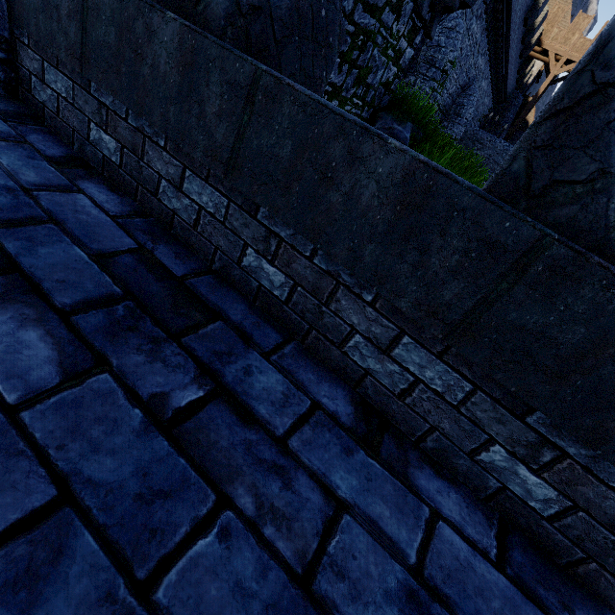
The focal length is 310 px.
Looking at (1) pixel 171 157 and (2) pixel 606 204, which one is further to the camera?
(1) pixel 171 157

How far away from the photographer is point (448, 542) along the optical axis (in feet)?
3.89

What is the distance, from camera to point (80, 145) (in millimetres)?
2219

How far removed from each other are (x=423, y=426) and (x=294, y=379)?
25.7 inches

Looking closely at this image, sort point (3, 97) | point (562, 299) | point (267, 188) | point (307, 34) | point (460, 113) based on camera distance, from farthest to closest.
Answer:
point (460, 113), point (3, 97), point (307, 34), point (267, 188), point (562, 299)

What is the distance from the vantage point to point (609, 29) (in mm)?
1017

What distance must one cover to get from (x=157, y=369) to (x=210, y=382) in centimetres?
21

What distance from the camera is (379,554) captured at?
3.37 feet

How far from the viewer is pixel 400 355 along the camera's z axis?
142 cm

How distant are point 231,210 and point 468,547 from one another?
6.13ft

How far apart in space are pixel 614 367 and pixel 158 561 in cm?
150

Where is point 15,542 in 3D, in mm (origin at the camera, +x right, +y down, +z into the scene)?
(-678, 546, 715)

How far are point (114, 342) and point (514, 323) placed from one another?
5.02ft

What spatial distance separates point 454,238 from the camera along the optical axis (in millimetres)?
1158

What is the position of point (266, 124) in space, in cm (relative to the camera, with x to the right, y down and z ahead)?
(-19, -84, 141)

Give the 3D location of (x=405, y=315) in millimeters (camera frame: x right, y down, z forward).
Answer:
(432, 36, 1350)

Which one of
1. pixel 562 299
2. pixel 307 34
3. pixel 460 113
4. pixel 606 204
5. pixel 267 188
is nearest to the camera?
pixel 562 299

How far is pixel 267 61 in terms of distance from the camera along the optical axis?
204cm

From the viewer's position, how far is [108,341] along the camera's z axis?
120 cm

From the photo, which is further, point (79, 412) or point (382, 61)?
point (382, 61)

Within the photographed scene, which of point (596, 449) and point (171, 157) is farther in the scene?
point (171, 157)

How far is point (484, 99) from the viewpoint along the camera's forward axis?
2761cm

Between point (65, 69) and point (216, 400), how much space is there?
8.08ft
